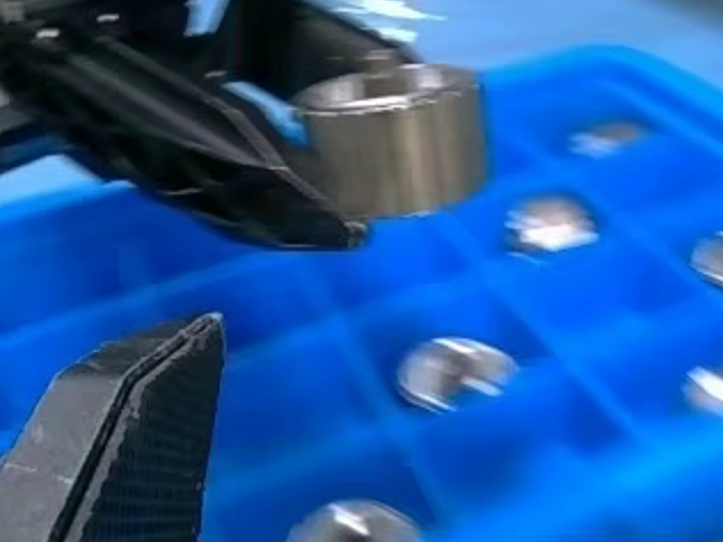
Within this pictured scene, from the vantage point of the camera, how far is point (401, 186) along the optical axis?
5.82 inches

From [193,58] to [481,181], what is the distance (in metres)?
0.077

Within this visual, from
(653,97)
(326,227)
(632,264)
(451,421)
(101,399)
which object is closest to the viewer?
(101,399)

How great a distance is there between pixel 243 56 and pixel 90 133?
0.048 meters

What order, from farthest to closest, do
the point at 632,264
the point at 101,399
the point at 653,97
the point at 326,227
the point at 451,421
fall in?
the point at 653,97 > the point at 632,264 > the point at 451,421 > the point at 326,227 > the point at 101,399

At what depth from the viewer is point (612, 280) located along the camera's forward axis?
0.287m

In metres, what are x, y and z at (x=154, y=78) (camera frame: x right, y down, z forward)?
(-0.037, -0.034, 0.162)

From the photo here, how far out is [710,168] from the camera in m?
0.330

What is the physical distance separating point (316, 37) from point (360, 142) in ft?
0.206

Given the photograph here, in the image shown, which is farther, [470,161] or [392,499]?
[392,499]

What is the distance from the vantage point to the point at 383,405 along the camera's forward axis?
264 millimetres

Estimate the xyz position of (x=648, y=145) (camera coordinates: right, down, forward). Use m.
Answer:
(0.111, -0.048, 0.340)

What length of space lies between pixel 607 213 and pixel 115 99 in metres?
0.193

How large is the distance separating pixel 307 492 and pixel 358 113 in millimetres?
118

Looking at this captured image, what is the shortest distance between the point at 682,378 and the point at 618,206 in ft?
0.285

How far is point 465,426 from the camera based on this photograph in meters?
0.236

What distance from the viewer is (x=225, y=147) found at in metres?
0.149

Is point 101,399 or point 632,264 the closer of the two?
point 101,399

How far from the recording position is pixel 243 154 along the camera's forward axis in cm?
14.8

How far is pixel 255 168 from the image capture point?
14.7 cm

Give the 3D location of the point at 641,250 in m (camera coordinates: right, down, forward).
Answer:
(0.091, -0.007, 0.287)

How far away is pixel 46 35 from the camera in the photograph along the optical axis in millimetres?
166

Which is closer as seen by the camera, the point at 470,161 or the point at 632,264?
the point at 470,161
